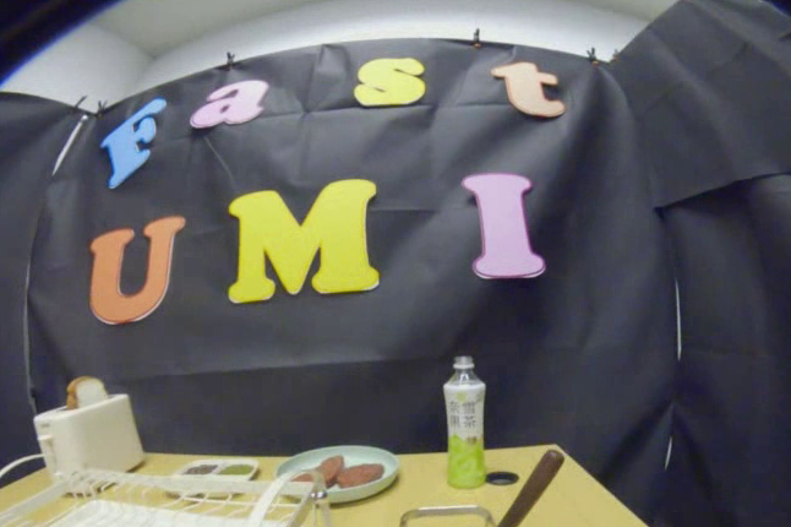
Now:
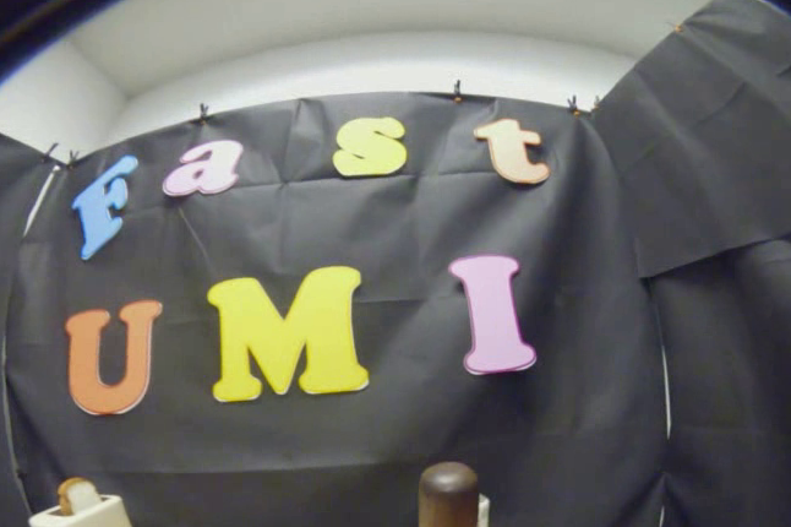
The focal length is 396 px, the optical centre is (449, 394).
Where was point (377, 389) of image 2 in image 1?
[387, 289]
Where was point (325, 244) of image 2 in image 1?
[343, 162]
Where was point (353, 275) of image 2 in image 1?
[369, 186]
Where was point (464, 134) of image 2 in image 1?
[482, 73]
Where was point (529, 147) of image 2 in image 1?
[546, 86]
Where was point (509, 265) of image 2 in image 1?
[522, 183]
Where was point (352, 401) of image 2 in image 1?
[362, 301]
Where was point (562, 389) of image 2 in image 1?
[572, 303]
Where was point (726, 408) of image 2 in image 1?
[734, 331]
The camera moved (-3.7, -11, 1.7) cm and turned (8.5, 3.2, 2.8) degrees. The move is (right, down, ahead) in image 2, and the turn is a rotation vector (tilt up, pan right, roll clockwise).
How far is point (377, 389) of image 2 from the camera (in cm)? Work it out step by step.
Match in image 1: (387, 289)
Lens distortion: too large to triangulate
Depth ≈ 82.3 cm
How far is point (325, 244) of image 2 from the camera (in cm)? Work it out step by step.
Match in image 1: (343, 162)
Lens distortion: too large to triangulate
Depth ≈ 80.6 cm
